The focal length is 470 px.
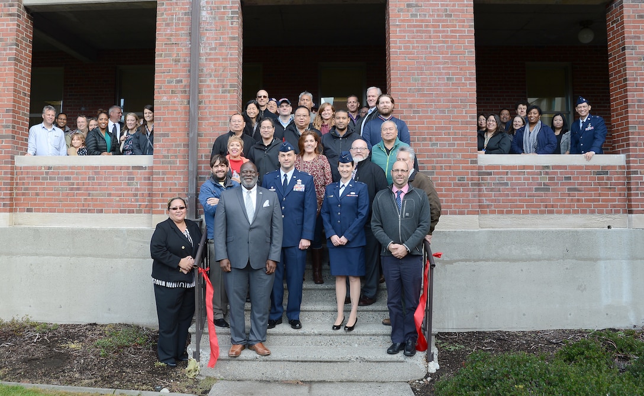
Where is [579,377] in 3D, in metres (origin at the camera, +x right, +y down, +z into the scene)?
(2.28, 1.59, 4.12)

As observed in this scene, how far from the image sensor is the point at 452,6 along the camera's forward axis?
6.54m

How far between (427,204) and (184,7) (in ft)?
14.9

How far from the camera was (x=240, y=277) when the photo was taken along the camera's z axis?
5016 millimetres

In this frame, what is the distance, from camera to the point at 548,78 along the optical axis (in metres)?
10.5

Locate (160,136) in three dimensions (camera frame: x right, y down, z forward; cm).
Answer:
(-229, -87, 660)

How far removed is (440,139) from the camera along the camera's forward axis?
21.0 feet

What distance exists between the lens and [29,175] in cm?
680

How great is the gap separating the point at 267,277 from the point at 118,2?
16.0ft

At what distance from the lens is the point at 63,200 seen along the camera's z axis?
6.72m

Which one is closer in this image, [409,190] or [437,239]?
[409,190]

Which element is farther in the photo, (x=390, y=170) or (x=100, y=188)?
(x=100, y=188)

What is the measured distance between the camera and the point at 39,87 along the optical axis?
1076 centimetres

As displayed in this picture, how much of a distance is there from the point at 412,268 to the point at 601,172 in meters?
3.45

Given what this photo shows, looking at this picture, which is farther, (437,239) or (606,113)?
(606,113)

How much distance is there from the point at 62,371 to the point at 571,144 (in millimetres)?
7332

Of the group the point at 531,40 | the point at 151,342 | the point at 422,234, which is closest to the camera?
the point at 422,234

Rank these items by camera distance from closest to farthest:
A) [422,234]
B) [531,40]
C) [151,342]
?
[422,234] → [151,342] → [531,40]

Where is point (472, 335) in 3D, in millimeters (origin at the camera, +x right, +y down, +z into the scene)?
(1948, 1780, 6027)

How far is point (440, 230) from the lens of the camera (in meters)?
6.22

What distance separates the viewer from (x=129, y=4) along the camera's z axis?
705cm

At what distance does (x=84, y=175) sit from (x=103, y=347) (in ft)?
8.19

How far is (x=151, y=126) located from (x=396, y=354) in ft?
16.1
